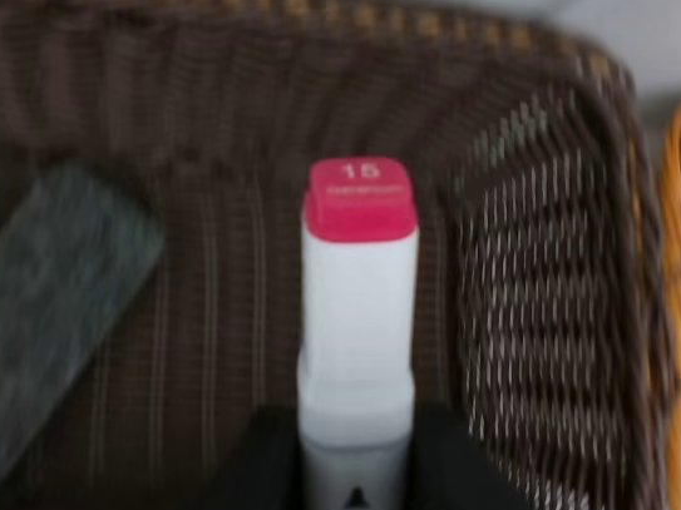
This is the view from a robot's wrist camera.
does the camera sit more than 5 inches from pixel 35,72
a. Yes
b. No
a
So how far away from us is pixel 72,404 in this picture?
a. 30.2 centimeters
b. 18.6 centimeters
a
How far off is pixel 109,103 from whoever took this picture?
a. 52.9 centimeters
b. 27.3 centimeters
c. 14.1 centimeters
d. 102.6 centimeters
b
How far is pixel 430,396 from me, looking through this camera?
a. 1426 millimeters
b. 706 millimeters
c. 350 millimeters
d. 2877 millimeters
c
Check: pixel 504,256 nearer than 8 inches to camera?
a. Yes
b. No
b
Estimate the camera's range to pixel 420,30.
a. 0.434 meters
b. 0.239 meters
b
